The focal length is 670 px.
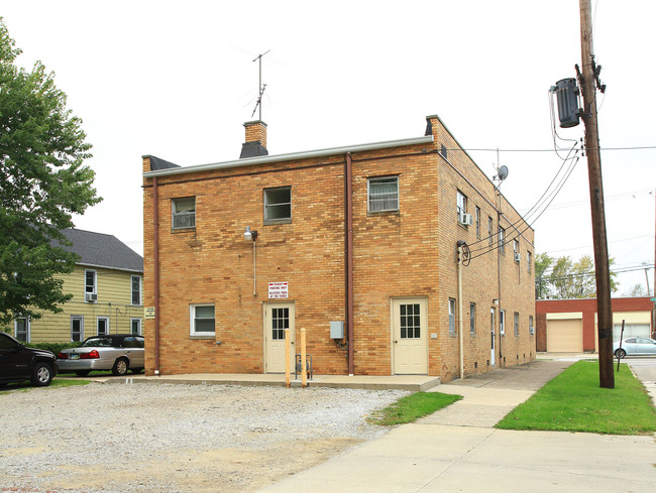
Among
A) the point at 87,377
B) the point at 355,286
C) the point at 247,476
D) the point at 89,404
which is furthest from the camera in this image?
the point at 87,377

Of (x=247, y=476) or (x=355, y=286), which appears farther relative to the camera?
(x=355, y=286)

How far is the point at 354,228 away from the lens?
17.4 meters

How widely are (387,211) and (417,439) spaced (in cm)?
856

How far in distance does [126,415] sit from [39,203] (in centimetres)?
1243

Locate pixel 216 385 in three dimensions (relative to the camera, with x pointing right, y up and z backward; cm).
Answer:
(-276, -345, -1653)

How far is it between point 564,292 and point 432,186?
62.3 metres

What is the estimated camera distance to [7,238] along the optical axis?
69.2ft

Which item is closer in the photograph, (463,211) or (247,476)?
(247,476)

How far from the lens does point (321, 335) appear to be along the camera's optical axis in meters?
17.5

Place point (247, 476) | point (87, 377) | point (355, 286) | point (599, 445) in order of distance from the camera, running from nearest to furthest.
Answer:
1. point (247, 476)
2. point (599, 445)
3. point (355, 286)
4. point (87, 377)

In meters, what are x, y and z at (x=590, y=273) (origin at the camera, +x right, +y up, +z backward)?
(28.01, -2.90, -71.06)

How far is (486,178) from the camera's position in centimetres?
2347

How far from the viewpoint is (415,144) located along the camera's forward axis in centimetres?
1697

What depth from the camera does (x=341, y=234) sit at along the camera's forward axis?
1752 cm

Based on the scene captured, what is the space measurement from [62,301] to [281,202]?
9021mm

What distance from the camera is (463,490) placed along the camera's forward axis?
6.49m

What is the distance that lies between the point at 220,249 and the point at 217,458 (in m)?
11.1

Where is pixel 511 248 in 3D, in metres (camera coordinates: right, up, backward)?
(7.69, -0.08, -27.98)

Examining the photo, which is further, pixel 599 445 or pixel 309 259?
pixel 309 259

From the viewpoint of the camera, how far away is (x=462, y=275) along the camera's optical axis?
18.7 m

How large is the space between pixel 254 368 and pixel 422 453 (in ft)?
34.0

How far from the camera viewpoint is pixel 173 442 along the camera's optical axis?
945 cm
